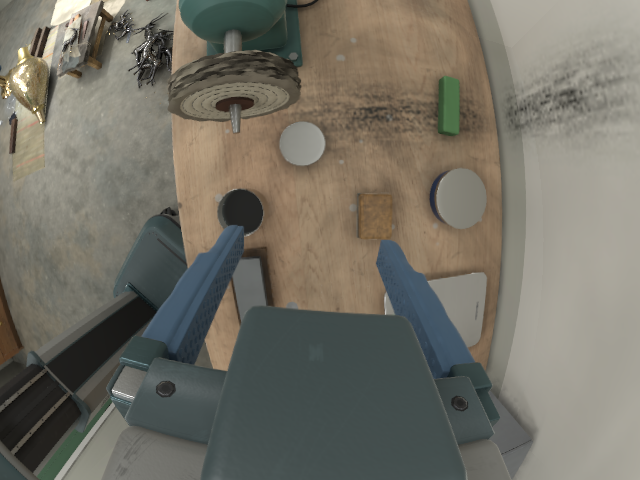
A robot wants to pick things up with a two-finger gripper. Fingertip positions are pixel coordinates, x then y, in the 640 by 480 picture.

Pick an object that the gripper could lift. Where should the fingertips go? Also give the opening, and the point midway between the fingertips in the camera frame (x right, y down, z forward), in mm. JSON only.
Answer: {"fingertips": [[429, 104], [462, 105]], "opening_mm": 73, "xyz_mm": [231, -247, 444]}

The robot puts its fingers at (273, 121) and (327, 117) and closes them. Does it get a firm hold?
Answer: No

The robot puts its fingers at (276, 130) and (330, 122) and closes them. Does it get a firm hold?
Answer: No

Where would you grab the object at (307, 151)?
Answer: [[275, 145], [329, 142]]

